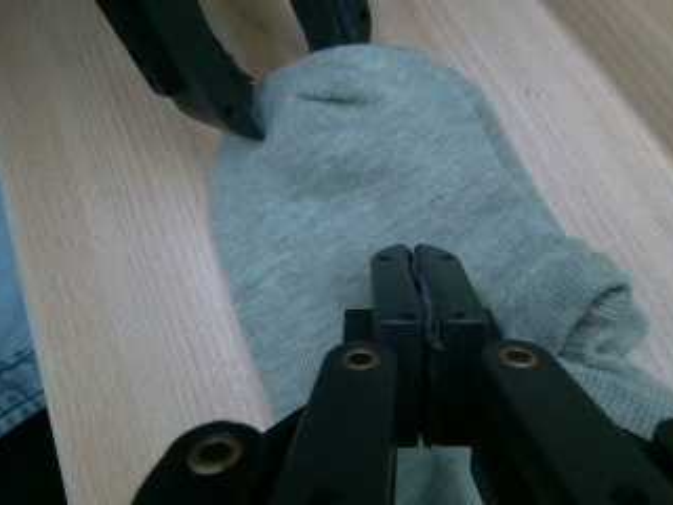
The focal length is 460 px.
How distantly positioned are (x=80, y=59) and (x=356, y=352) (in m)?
0.150

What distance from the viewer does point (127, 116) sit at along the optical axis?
14.7 centimetres

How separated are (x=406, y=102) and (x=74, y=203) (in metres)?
0.101

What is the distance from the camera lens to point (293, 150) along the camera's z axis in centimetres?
11.3

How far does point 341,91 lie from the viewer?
0.361 ft

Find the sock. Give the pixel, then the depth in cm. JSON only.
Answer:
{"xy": [348, 190], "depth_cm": 10.2}

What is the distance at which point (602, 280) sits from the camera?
82 millimetres

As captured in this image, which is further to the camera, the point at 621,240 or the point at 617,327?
the point at 621,240

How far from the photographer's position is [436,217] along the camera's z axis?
0.098 metres

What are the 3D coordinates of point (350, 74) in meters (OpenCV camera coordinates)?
(0.004, -0.043, 0.110)

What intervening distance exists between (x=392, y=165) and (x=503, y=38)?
67mm

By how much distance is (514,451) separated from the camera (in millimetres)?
52

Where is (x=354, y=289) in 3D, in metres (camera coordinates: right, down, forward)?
(0.004, 0.008, 0.099)

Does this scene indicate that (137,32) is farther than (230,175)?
No

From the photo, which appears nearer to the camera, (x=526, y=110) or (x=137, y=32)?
(x=137, y=32)

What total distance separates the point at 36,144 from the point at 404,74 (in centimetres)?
11.7

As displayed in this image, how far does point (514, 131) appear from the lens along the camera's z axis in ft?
0.409

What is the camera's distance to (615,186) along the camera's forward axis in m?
0.115
